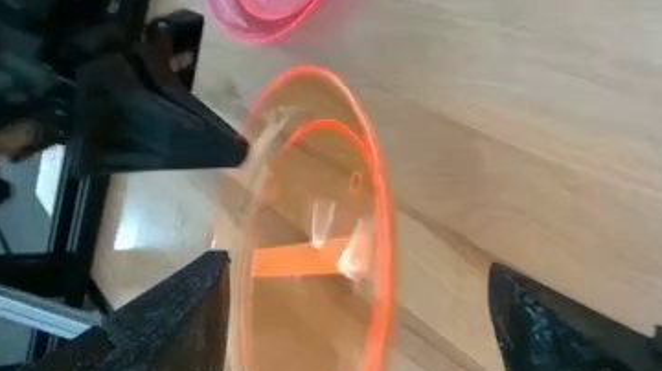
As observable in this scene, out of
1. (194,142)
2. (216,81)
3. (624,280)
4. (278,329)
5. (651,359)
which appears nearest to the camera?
(651,359)

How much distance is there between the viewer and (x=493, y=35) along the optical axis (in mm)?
265

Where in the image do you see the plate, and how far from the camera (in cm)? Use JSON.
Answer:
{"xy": [319, 278], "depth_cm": 33.7}

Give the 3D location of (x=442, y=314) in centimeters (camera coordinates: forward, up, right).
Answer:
(28.1, -6.0, 5.1)

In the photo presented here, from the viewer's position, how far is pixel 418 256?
0.955ft

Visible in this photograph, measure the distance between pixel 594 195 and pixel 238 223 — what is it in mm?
230

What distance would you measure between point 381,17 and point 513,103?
0.299 feet

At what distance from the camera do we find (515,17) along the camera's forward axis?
25.8 cm

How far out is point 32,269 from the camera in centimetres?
53.5

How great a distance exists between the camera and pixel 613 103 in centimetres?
22.9

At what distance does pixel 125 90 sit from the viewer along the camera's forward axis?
26.4 centimetres

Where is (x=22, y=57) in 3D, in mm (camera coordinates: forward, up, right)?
(255, 57, -138)

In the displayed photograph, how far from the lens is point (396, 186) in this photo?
0.989 ft

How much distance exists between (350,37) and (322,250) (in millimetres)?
119

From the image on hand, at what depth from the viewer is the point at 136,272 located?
500 millimetres

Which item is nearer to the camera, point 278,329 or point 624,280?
point 624,280

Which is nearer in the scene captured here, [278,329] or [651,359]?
[651,359]

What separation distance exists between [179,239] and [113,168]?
17.8 cm
